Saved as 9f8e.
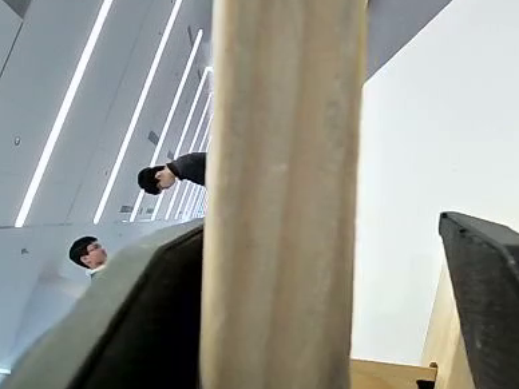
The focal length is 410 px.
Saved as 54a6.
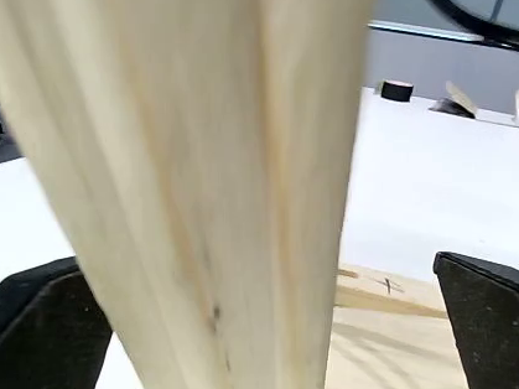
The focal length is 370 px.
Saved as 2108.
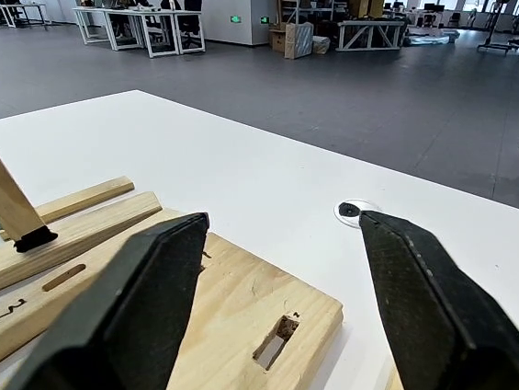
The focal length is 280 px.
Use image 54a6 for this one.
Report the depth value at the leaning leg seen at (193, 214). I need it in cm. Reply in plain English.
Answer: Measured from the camera, the leaning leg seen at (193, 214) is 5.1 cm away.
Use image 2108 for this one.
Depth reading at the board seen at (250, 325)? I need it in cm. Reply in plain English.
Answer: By my estimate, the board seen at (250, 325) is 18.5 cm from the camera.
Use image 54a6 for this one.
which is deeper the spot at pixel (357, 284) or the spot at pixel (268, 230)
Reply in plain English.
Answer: Of the spot at pixel (357, 284) and the spot at pixel (268, 230), the one sitting further away is the spot at pixel (357, 284).
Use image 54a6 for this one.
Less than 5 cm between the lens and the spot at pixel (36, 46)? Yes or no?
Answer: no
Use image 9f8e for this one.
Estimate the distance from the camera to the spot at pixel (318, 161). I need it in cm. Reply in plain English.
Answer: From the lens, the spot at pixel (318, 161) is about 7.1 cm away.
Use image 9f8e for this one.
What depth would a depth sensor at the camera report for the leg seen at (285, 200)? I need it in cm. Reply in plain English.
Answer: The range from the camera to the leg seen at (285, 200) is 7.0 cm.
